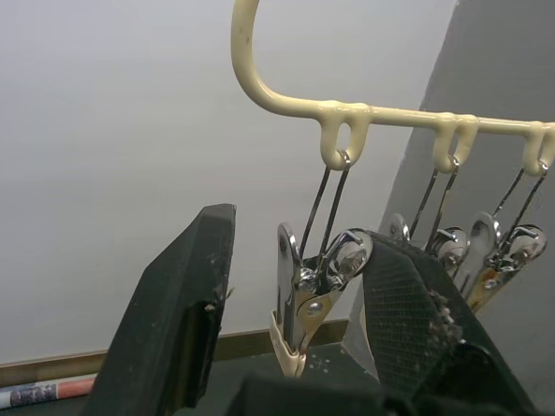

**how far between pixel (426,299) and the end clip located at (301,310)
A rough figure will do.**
Estimated: 7 centimeters.

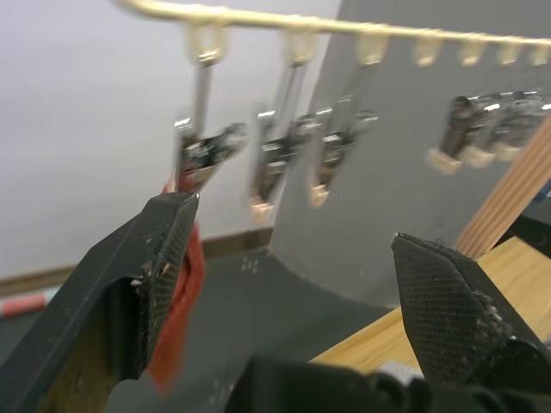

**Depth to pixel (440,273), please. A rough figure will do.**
It's roughly 8 centimeters from the lens.

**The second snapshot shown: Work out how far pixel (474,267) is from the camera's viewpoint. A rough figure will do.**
The camera is 8 centimeters from pixel (474,267).

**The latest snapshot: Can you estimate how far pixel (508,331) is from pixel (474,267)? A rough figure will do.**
Close to 2 centimeters.

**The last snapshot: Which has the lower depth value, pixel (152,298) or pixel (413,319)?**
Pixel (152,298) is nearer.

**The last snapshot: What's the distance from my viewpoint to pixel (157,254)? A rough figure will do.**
7 centimeters.

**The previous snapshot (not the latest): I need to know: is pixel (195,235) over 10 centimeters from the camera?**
No

